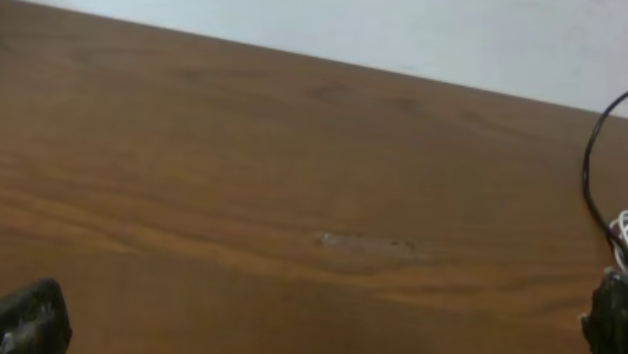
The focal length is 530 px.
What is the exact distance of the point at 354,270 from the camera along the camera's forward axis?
0.344m

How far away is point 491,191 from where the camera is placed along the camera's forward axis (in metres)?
0.444

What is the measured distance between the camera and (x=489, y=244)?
388 mm

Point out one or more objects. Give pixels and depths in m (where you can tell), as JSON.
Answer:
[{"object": "black cable", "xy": [586, 177]}, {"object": "bench", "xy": [128, 173], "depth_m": 0.383}]

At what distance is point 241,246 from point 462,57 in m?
0.384

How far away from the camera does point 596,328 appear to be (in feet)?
0.311

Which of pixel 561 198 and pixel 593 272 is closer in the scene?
pixel 593 272

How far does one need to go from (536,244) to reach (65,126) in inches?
14.84

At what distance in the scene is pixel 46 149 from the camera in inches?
15.24

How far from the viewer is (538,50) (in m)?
0.589

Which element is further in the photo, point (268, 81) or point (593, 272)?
point (268, 81)

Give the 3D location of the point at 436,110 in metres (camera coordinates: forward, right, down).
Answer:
(0.550, 0.130, -0.070)

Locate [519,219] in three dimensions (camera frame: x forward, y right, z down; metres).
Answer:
(0.419, 0.163, 0.033)

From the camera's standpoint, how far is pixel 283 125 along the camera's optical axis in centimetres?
47.2

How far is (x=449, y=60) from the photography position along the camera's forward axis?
0.604 m

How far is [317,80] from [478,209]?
0.749ft

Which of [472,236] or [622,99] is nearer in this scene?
[472,236]

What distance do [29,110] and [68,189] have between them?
0.364 feet
